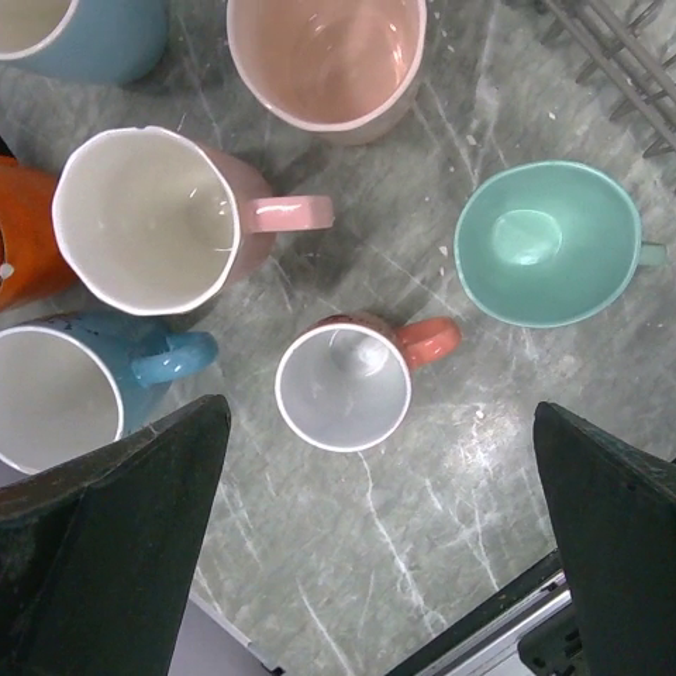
To land on the teal mug at (549, 247), should the small red-handled cup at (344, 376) move up or down on screen?
Up
To place the pale pink mug at (331, 64) at the teal mug at (549, 247), which direction across the image would it travel, left or right?
Right
Moving the teal mug at (549, 247) toward the light blue mug at (58, 386): up or down, as seen in the picture?
Down
To reach the small red-handled cup, which way would the light blue mug at (58, 386) need to slide across the image, right or left?
Right
Which vertical direction in the frame gets the pale pink mug at (331, 64) over to the light blue mug at (58, 386)?
Down
